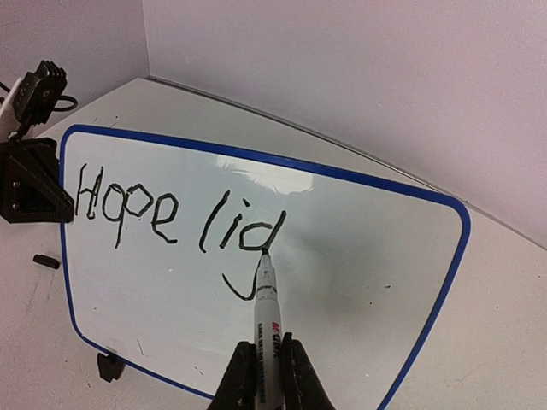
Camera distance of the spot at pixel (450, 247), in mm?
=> 165mm
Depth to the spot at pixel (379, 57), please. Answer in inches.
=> 16.5in
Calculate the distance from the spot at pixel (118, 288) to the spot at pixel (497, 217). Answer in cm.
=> 62.4cm
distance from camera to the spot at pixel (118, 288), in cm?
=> 21.7cm
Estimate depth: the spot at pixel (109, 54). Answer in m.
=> 0.596m
